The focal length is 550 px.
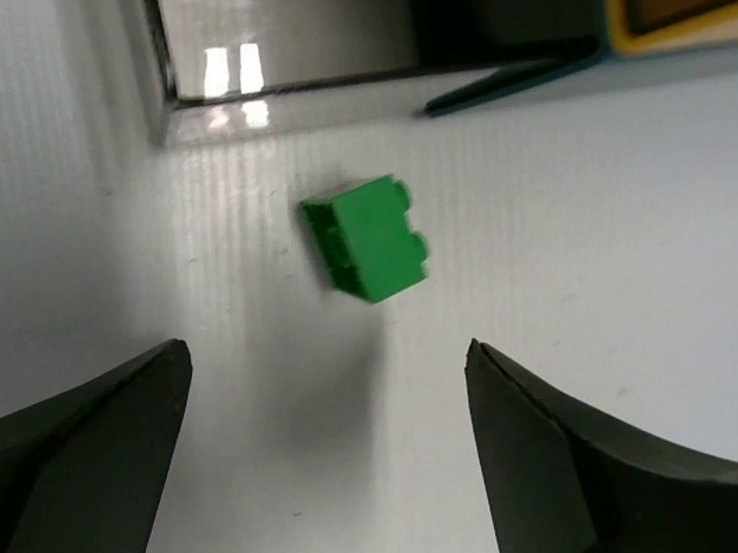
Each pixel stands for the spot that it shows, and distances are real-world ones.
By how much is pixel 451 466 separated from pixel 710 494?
0.16 m

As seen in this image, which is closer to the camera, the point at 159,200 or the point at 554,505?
the point at 554,505

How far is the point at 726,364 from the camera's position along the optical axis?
0.26 meters

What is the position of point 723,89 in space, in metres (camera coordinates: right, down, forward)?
(0.149, -0.079, 0.237)

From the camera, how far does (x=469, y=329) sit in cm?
20.3

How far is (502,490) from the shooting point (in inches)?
4.56

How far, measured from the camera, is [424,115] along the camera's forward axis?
0.608 feet

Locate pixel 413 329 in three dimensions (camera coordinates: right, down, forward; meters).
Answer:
(0.015, 0.019, 0.194)

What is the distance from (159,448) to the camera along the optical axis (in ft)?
0.41

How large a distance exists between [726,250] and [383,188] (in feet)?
0.61

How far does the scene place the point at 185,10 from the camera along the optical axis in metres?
0.15

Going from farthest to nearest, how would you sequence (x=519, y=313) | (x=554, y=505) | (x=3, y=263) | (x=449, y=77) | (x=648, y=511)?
(x=519, y=313) > (x=449, y=77) > (x=3, y=263) > (x=554, y=505) > (x=648, y=511)

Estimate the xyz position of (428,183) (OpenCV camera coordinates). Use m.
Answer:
(0.020, -0.032, 0.190)

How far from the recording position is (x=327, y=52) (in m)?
0.17

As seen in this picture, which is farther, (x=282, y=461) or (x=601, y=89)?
(x=601, y=89)

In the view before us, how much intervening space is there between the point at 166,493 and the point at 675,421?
21.9cm

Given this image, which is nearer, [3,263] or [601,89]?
[3,263]

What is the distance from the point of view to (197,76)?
0.518 feet

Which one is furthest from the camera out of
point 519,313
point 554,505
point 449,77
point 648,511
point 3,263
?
point 519,313

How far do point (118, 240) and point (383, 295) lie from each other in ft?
0.25

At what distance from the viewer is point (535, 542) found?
3.77 inches

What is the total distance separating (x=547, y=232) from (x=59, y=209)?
16.5 centimetres

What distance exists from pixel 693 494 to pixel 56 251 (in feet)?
0.51
